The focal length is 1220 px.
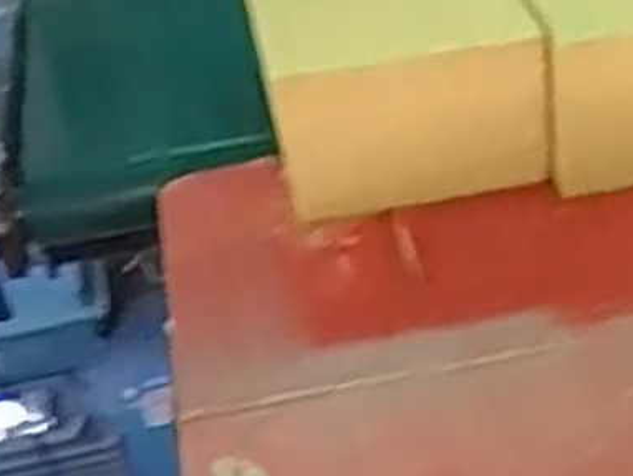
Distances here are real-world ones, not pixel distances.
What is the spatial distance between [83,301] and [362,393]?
0.705 metres

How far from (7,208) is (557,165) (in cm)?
35.5

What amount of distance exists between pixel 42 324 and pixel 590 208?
731 mm

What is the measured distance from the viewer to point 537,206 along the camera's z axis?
727 millimetres

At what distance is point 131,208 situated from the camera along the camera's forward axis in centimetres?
83.1

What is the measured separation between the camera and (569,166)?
74.5 centimetres

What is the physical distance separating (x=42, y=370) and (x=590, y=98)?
0.791m

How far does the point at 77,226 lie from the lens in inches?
32.77

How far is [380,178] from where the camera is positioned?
2.540 feet

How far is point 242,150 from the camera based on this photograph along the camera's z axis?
832 mm

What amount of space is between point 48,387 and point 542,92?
77.1 cm

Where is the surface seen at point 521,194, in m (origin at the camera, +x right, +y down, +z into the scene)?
(0.127, -0.027, 0.748)

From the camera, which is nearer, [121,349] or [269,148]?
[269,148]

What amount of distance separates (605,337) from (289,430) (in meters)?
0.175

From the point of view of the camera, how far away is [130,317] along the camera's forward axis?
1.291 m

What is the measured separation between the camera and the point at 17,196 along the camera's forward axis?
0.809 metres

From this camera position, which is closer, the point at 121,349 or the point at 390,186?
the point at 390,186

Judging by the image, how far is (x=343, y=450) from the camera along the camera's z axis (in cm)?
60.9

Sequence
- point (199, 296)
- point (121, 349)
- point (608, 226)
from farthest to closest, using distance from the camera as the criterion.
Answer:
1. point (121, 349)
2. point (199, 296)
3. point (608, 226)

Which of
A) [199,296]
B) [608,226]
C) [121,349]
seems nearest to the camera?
[608,226]

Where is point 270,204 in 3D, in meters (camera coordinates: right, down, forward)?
(-0.028, -0.021, 0.756)

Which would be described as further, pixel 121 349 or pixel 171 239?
pixel 121 349

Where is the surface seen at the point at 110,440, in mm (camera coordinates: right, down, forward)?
(-222, 219, 1343)
